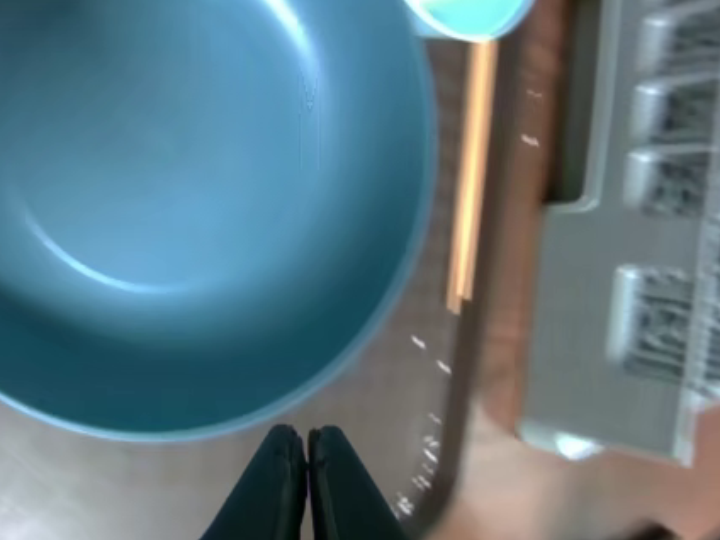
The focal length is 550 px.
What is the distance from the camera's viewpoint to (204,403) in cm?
18.8

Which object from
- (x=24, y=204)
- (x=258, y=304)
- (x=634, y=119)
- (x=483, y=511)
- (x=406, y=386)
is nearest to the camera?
(x=24, y=204)

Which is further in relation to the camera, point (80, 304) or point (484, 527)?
point (484, 527)

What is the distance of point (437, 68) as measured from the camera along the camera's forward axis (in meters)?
0.309

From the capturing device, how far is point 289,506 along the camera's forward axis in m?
0.067

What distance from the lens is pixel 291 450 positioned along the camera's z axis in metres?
0.083

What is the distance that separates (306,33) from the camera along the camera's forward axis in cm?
23.3

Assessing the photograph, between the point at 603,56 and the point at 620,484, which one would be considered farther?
the point at 620,484

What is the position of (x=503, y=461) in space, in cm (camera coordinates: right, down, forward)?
(9.9, 13.3, 39.9)

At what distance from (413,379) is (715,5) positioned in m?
0.266

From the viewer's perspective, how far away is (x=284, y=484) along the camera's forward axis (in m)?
0.072

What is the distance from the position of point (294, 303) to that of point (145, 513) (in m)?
0.109

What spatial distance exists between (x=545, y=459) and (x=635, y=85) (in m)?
0.272

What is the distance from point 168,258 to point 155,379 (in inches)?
2.06

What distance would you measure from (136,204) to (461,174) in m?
0.192

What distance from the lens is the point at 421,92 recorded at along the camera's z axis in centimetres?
22.9

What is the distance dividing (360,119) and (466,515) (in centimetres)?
27.5

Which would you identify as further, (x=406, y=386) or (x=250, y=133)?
(x=406, y=386)

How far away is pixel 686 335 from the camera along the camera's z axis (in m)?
0.333

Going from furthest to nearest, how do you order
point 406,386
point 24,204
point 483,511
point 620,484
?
1. point 620,484
2. point 483,511
3. point 406,386
4. point 24,204

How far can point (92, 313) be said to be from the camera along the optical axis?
19.9 centimetres

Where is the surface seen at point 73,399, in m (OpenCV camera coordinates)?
(-0.088, 0.040, 0.161)

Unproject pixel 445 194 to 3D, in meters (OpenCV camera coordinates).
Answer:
(0.048, -0.044, 0.324)
